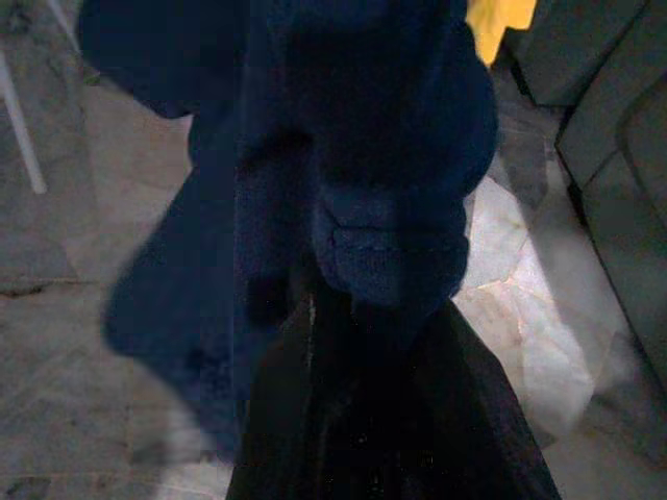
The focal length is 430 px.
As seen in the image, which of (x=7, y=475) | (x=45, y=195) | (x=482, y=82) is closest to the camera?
(x=482, y=82)

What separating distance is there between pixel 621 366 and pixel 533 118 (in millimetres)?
628

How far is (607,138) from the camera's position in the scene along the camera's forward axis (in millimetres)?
806

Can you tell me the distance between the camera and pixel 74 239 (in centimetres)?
78.4

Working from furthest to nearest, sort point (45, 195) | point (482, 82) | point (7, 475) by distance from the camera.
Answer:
point (45, 195) → point (7, 475) → point (482, 82)

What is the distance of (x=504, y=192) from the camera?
3.149ft

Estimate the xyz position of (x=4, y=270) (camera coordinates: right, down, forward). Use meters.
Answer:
(-0.587, 0.036, 0.741)

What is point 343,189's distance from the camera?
0.06 m

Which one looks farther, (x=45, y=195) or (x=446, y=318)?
(x=45, y=195)

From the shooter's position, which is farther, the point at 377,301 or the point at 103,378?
the point at 103,378

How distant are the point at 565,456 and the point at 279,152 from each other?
0.87 m

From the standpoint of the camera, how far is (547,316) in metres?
0.84

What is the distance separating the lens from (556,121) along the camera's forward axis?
3.571ft

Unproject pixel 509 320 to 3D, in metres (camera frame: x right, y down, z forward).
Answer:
(0.336, 0.138, 0.822)

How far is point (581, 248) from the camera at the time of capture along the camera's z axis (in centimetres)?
92.0

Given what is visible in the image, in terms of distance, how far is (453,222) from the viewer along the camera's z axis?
0.06m

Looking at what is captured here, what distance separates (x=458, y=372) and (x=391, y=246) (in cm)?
2.0

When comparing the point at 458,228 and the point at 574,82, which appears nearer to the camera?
the point at 458,228

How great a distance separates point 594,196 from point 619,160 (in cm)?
10.2

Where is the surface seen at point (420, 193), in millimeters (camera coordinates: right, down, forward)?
(12, -8, 61)

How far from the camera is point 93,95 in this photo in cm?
91.9

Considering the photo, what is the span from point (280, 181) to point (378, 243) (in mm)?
37

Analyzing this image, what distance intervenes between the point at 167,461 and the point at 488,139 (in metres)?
0.72
